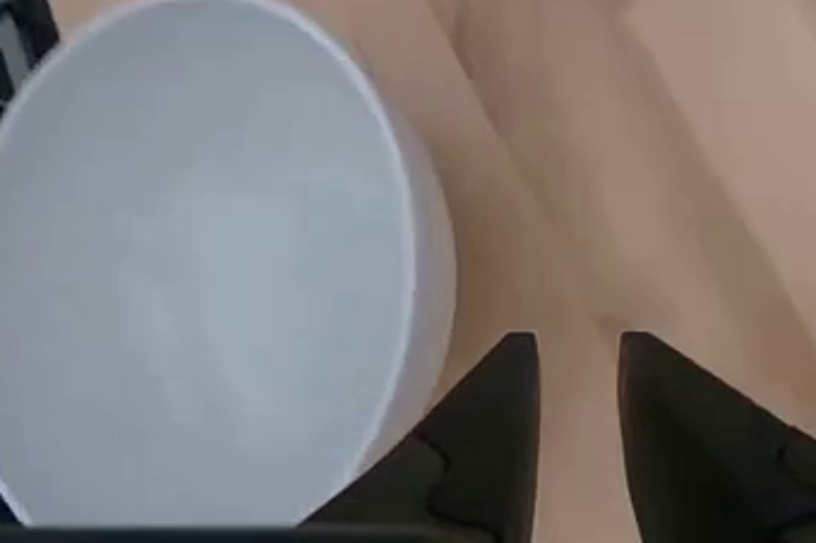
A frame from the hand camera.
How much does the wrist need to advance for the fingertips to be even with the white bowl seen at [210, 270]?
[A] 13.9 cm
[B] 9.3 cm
[A]
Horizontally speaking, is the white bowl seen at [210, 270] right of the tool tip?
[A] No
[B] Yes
[A]
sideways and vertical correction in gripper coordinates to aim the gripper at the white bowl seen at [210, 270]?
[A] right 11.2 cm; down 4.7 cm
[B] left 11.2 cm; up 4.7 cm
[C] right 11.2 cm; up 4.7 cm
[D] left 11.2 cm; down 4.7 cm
[D]
